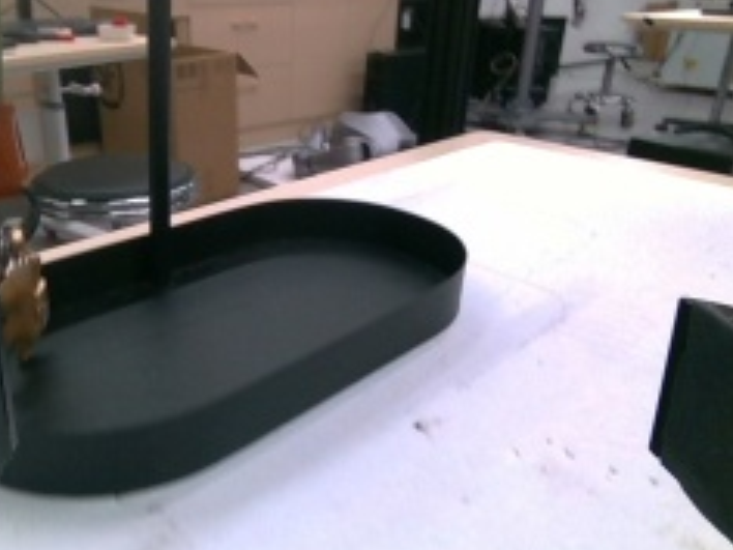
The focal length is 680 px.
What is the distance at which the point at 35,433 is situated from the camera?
0.22 meters

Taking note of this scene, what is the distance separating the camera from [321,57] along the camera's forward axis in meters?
3.08

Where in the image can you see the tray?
(352, 318)

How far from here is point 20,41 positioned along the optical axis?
147.6 cm

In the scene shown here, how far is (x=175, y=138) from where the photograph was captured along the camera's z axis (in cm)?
207.2

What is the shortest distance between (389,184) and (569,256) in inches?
7.17

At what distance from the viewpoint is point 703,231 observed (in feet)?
1.77

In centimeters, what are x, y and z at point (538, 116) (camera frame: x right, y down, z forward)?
(86.0, -80.8, 362.3)

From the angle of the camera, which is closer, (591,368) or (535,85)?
(591,368)

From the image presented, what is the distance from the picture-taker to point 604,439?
0.29 metres

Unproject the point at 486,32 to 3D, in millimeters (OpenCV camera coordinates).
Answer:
(586, -1224, 3550)

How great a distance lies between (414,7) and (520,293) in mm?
3227

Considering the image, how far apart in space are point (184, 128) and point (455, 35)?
96.0 cm

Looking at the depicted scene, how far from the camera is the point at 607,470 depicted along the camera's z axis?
0.28m

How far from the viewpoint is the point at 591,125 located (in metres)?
3.67

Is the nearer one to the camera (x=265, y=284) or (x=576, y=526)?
(x=576, y=526)

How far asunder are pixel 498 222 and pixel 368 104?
2.83 metres

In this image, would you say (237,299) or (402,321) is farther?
(237,299)
